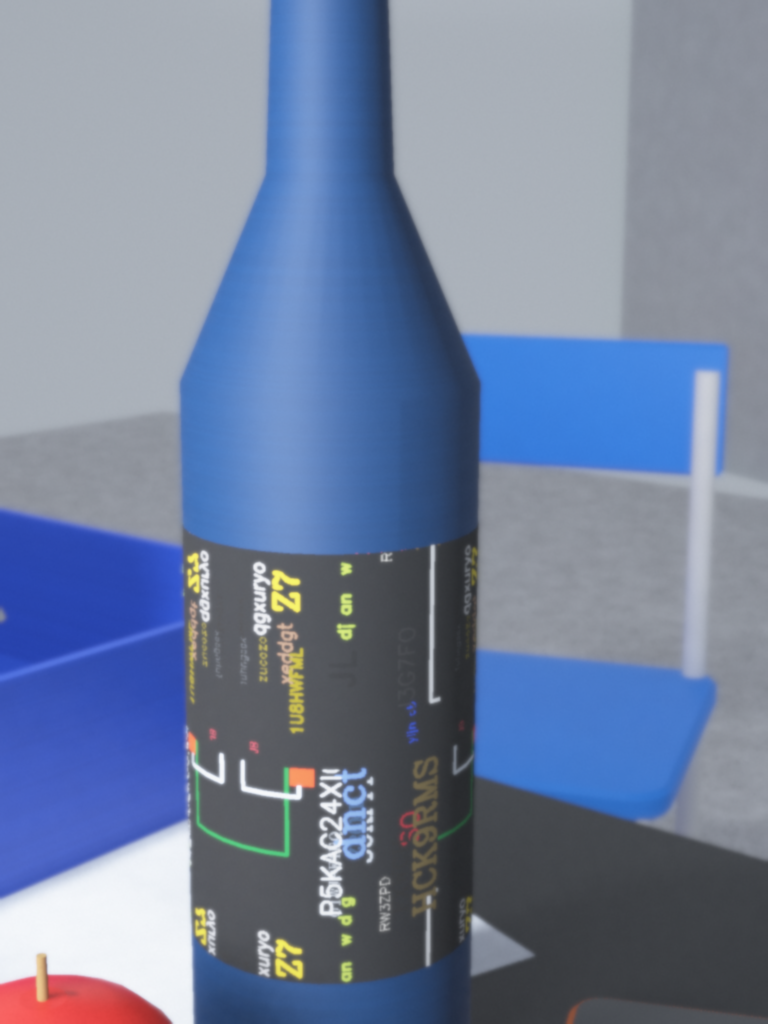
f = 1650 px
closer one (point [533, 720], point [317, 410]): point [317, 410]
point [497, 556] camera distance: 4.45 metres
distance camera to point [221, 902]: 0.42 metres
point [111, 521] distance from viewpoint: 4.85 metres
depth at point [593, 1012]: 0.46 metres
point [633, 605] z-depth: 3.97 metres
